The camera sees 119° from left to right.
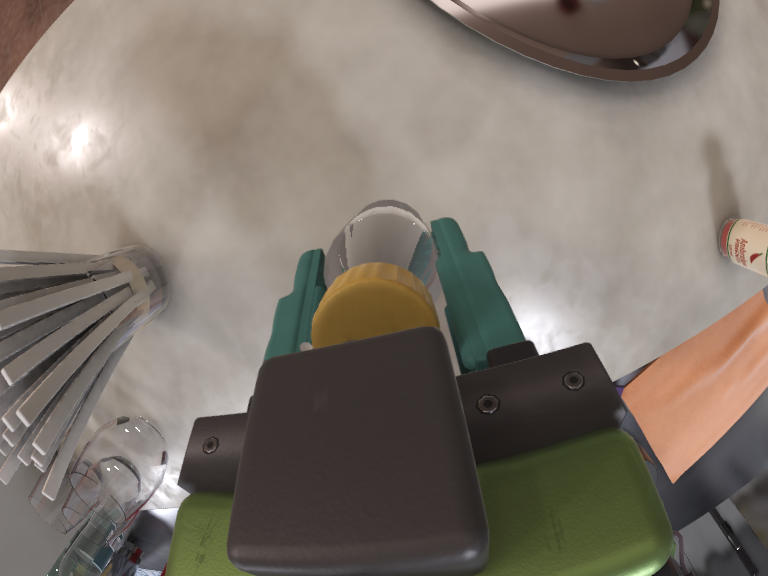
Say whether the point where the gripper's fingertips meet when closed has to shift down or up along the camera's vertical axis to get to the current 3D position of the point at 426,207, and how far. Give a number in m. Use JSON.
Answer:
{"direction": "up", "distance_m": 0.051}

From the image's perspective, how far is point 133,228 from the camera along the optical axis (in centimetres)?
29.3

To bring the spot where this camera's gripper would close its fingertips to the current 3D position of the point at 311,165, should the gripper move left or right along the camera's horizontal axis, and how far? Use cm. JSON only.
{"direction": "left", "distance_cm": 5.6}

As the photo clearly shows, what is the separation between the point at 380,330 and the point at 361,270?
0.02 m

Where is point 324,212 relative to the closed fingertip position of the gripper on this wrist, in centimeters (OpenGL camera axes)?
(-4.7, 4.8, -12.7)

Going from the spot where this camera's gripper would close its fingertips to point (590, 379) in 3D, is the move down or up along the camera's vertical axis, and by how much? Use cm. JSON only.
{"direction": "down", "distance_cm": 3.0}

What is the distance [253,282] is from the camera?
1.003ft

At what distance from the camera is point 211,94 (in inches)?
10.05

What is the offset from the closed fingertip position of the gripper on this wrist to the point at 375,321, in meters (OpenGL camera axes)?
(-0.002, -0.020, 0.070)

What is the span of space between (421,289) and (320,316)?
26 millimetres

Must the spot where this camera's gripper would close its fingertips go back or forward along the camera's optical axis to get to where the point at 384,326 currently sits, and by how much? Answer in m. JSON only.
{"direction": "back", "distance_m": 0.070}

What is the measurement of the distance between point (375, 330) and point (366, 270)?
1.5 cm

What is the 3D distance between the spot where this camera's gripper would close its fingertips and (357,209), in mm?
137

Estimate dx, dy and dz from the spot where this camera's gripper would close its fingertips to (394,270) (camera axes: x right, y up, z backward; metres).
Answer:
(0.003, -0.007, 0.064)

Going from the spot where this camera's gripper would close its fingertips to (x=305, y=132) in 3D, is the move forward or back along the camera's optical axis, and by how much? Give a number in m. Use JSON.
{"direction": "forward", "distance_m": 0.108}

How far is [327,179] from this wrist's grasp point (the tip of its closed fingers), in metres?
0.15

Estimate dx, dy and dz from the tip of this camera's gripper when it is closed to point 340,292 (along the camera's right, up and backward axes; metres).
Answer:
(-0.010, -0.013, 0.072)

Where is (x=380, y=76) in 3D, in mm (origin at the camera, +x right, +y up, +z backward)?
(-3, 161, -250)

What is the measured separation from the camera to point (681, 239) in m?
0.28

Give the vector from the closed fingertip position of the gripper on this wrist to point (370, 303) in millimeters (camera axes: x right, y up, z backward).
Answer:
(-3, -15, 72)
